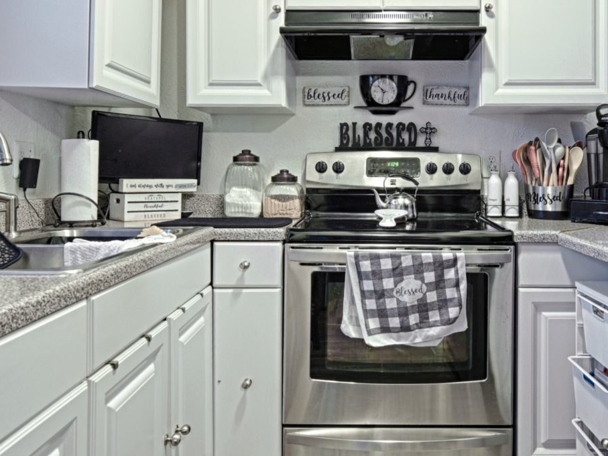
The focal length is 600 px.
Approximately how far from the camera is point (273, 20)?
2.23 metres

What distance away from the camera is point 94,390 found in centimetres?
107

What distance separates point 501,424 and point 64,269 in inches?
54.9

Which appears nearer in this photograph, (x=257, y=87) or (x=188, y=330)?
(x=188, y=330)

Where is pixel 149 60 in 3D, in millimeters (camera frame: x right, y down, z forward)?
(-524, -584, 2211)

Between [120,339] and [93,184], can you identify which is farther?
[93,184]

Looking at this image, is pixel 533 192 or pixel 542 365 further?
pixel 533 192

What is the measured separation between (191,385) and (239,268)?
400 mm

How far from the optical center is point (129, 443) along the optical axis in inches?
49.5

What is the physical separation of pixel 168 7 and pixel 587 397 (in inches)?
85.1

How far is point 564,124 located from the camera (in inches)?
94.0

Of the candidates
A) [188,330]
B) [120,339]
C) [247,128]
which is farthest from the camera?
[247,128]

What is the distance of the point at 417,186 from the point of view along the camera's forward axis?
233 cm

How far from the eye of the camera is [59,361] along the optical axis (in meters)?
0.95

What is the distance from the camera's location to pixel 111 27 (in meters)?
1.91

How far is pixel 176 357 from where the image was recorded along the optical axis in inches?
62.6

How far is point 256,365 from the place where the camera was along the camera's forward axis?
1968 millimetres

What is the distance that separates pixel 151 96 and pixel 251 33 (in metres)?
0.42

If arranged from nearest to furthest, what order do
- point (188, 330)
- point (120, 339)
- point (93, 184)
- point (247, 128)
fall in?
point (120, 339) → point (188, 330) → point (93, 184) → point (247, 128)

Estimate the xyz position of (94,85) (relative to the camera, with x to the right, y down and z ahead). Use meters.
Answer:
(-0.58, -0.41, 1.85)

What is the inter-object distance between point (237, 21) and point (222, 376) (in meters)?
1.24

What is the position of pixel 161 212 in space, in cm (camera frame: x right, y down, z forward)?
(-52, -6, 239)

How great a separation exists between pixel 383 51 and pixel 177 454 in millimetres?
1577
